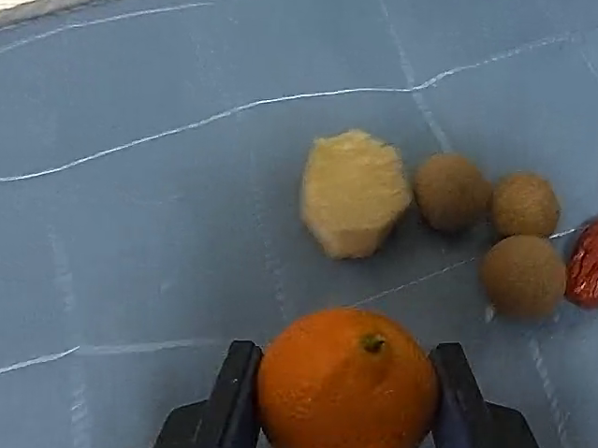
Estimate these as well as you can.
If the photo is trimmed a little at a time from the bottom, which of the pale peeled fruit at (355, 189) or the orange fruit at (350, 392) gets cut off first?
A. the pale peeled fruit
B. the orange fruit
B.
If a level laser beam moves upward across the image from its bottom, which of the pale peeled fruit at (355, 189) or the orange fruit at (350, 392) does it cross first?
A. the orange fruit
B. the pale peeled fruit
A.
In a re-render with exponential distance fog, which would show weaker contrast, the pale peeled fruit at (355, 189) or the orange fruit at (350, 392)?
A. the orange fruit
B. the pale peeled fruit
B.
